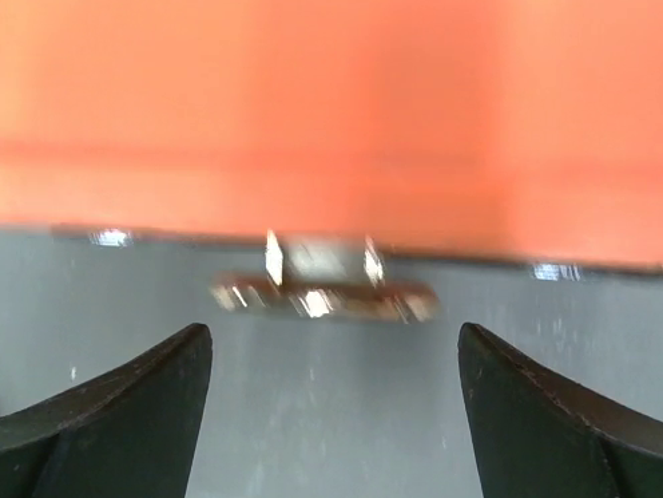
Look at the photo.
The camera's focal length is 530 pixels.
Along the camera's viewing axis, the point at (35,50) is 6.3 centimeters out.
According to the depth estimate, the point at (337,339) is 20.5 centimeters from the camera.
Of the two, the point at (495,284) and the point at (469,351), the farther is the point at (495,284).
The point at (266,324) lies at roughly 20.8 centimeters from the camera.
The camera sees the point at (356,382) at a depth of 20.4 centimeters.
